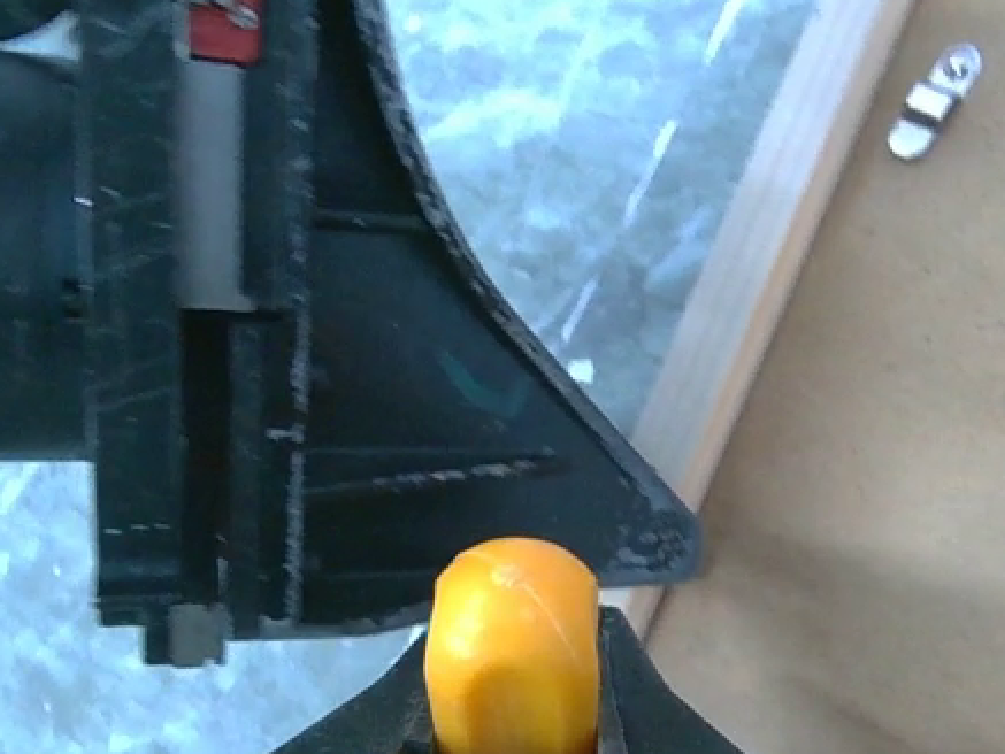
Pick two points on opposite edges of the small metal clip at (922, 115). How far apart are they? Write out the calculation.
Physical span ≈ 2.5 cm
Endpoints: (895, 155), (972, 43)
Span in pixels = √((972 − 895)² + (155 − 43)²) = 136 px
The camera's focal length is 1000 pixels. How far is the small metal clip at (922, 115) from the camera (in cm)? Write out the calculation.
Distance = focal length × physical span ÷ span in pixels = 1000 × 2.5 ÷ 136 = 18.4 cm
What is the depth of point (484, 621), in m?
0.083
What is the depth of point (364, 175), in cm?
13.8
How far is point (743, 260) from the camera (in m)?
0.195
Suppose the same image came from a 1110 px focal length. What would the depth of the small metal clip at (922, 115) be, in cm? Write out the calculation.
Distance = focal length × physical span ÷ span in pixels = 1110 × 2.5 ÷ 136 = 20.4 cm
